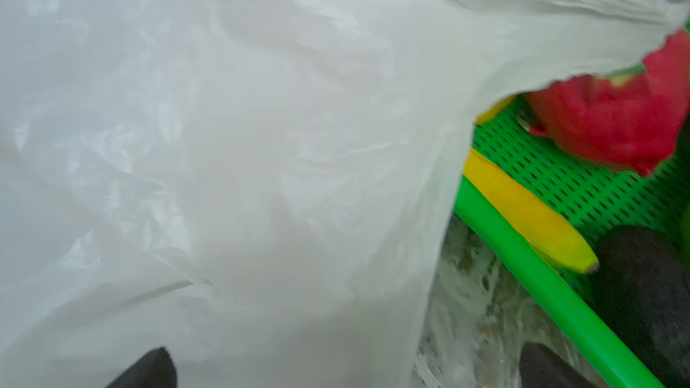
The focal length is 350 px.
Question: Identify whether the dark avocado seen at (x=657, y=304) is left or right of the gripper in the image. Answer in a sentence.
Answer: From the hand's current position, the dark avocado seen at (x=657, y=304) is to the right.

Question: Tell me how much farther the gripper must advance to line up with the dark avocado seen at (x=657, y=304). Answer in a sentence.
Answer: To be level with the dark avocado seen at (x=657, y=304), the gripper must still advance 6.8 cm.

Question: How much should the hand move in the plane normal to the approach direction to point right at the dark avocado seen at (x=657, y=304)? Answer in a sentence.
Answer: The in-plane displacement from the gripper axis to the dark avocado seen at (x=657, y=304) amounts to 16.0 cm to the right and 5.3 cm down.

